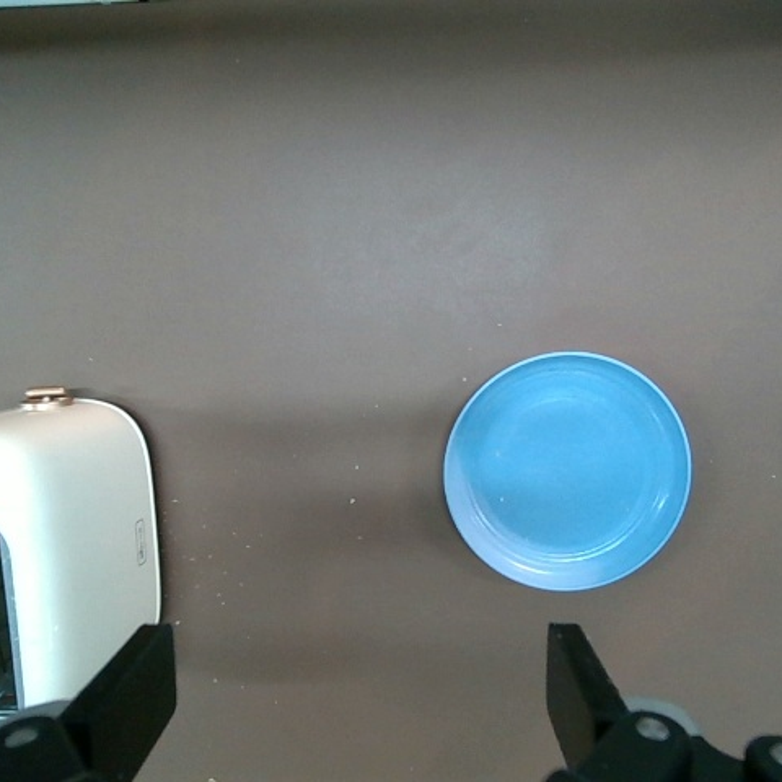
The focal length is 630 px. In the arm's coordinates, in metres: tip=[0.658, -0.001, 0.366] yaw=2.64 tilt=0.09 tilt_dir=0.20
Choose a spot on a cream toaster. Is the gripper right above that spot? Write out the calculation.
Cream toaster: at (18, 544)
Going straight down, the gripper lands at: (422, 406)
Error right in the picture: about -0.249 m
Error up in the picture: about -0.059 m
Picture right, in the arm's axes = (cos(yaw), sin(yaw)) = (cos(2.64), sin(2.64)) = (-0.877, 0.481)
Picture up, in the arm's axes = (-sin(yaw), cos(yaw)) = (-0.481, -0.877)
Move = error right * picture right + error up * picture up = -0.249 * (-0.877, 0.481) + (-0.059) * (-0.481, -0.877) = (0.247, -0.068) m
Goal = tip + move = (0.658, -0.001) + (0.247, -0.068) = (0.905, -0.069) m
Distance to move = sqrt(0.247^2 + (-0.068)^2) = 0.256 m
Lined up (within 0.02 m)? 0.256 >= 0.02, so no
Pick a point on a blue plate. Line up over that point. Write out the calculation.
Blue plate: at (569, 452)
Going straight down, the gripper lands at: (422, 406)
Error right in the picture: about 0.122 m
Error up in the picture: about -0.039 m
Picture right, in the arm's axes = (cos(yaw), sin(yaw)) = (cos(2.64), sin(2.64)) = (-0.877, 0.481)
Picture up, in the arm's axes = (-sin(yaw), cos(yaw)) = (-0.481, -0.877)
Move = error right * picture right + error up * picture up = 0.122 * (-0.877, 0.481) + (-0.039) * (-0.481, -0.877) = (-0.088, 0.093) m
Goal = tip + move = (0.658, -0.001) + (-0.088, 0.093) = (0.570, 0.092) m
Distance to move = sqrt((-0.088)^2 + 0.093^2) = 0.128 m
Already lined up (within 0.02 m)? 0.128 >= 0.02, so no
